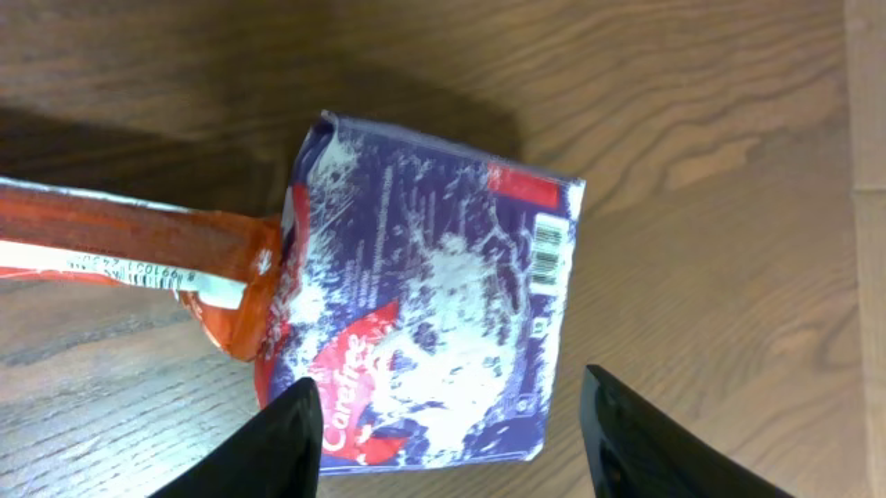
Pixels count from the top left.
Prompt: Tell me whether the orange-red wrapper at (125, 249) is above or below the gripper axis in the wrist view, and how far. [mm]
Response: Up by 16 mm.

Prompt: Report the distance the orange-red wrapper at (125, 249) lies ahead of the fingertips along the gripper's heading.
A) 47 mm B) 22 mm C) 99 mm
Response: A)

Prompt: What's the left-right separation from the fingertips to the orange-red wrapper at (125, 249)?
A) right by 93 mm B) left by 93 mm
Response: B)

